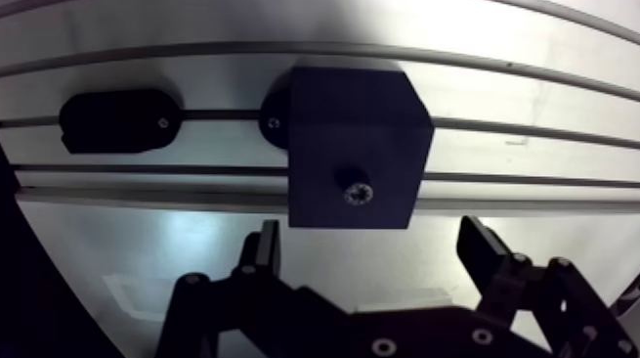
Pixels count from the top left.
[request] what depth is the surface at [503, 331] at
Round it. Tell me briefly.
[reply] Its depth is about 8 centimetres.
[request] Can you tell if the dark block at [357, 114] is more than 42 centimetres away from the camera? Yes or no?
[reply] no
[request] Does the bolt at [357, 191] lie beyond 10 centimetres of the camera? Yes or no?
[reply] yes
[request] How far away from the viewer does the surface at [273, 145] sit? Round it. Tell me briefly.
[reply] The camera is 27 centimetres from the surface at [273, 145].
